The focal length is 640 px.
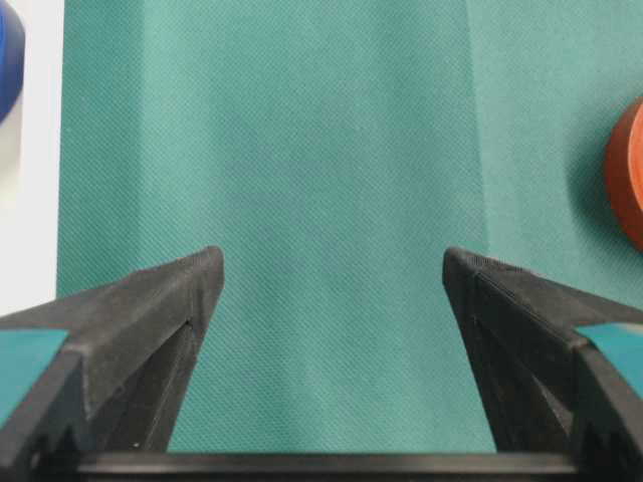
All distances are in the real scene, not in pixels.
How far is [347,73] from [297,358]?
10.3 centimetres

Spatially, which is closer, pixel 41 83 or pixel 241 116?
pixel 41 83

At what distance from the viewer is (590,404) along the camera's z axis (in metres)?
0.089

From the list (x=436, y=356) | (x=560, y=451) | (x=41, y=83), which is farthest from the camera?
(x=436, y=356)

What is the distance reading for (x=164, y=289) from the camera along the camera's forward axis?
4.96 inches

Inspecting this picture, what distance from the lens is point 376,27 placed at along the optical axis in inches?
9.17

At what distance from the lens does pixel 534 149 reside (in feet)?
0.740

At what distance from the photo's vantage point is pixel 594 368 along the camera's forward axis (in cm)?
8.9

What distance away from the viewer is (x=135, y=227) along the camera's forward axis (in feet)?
0.731

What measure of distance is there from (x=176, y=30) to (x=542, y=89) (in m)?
0.134

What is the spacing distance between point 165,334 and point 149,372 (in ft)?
0.045

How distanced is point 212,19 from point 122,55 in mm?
35

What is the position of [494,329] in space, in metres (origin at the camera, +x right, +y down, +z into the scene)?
(0.037, 0.019, 0.127)

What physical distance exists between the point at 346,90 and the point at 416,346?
9.4 cm

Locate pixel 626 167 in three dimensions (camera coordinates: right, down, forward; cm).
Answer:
(10.3, -2.3, 20.7)

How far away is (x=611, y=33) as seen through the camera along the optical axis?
23.1 cm

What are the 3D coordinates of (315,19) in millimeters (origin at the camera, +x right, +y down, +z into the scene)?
(2, -79, 234)

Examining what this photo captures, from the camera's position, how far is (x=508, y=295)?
0.395 ft

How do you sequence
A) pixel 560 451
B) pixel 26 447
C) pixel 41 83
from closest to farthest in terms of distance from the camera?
1. pixel 26 447
2. pixel 560 451
3. pixel 41 83

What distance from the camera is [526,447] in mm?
121

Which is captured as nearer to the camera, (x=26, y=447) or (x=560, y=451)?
(x=26, y=447)
